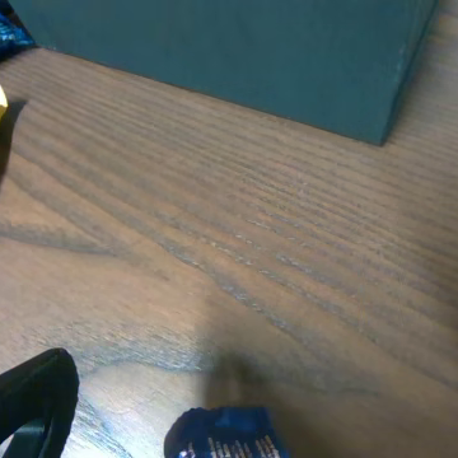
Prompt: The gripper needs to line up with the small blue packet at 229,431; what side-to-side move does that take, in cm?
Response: 1.2 cm left

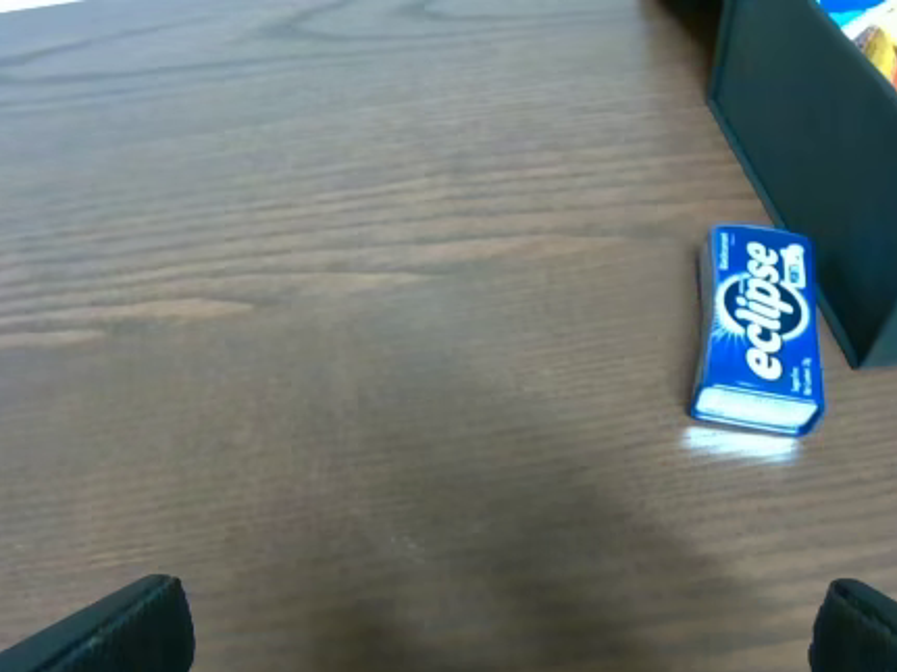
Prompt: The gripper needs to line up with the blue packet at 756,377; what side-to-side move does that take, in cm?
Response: 8.2 cm right

